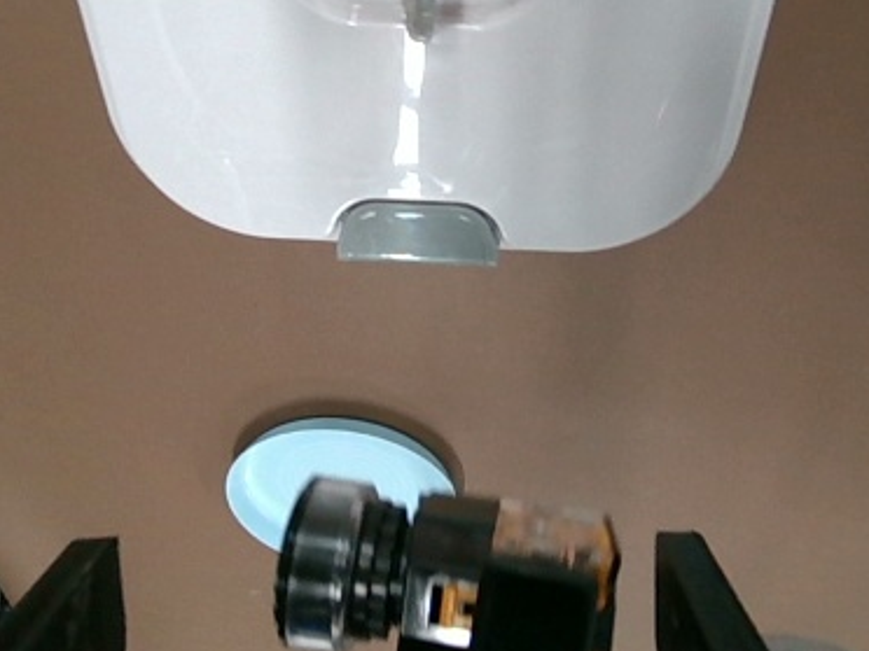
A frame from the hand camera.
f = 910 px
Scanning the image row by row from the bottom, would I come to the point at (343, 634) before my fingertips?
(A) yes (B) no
A

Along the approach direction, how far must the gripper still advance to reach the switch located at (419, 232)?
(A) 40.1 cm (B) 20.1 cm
B

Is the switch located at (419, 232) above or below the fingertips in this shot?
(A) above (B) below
A

